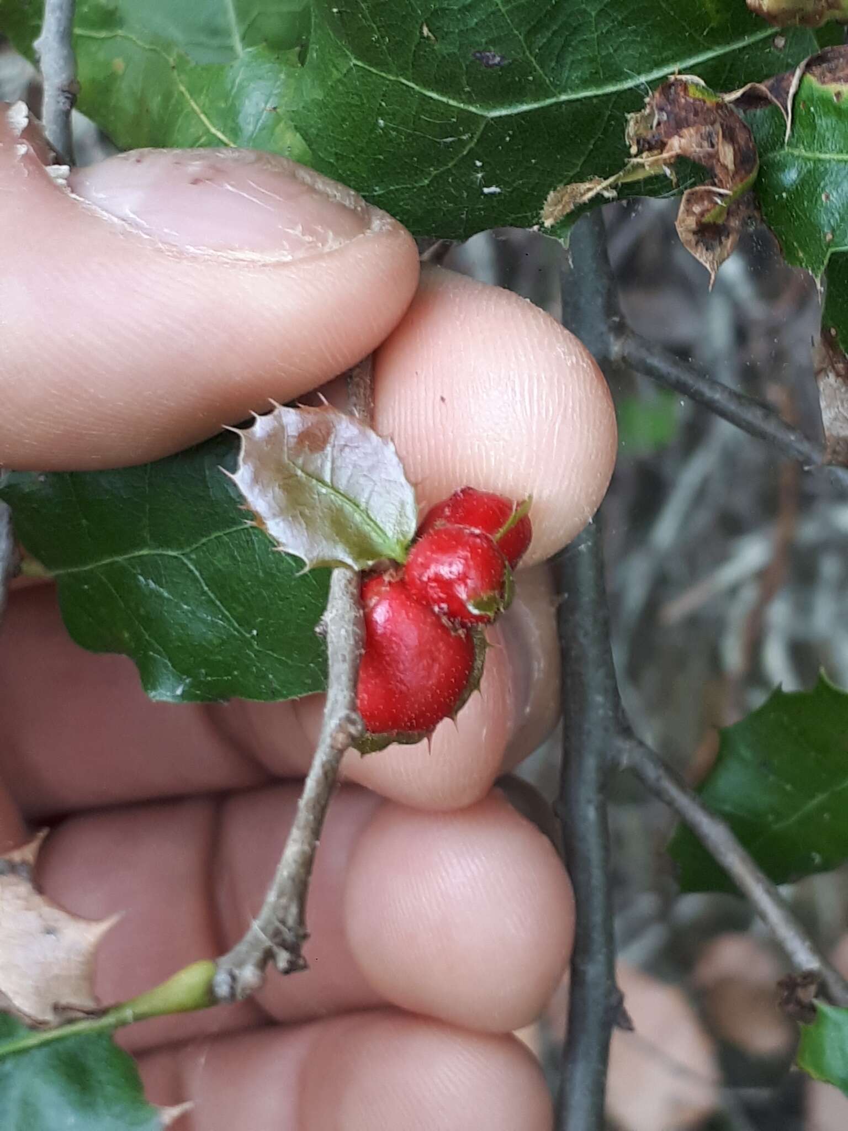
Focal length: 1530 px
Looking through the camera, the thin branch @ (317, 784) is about 0.07 m away.
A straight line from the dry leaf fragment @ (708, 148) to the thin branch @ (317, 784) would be 0.04 m long.
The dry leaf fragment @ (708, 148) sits 0.08 m from the camera.
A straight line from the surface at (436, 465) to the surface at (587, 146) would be 0.02 m long.
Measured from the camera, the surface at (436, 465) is 0.09 m away.
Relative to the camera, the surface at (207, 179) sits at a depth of 0.08 m.
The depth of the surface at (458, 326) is 0.09 m.
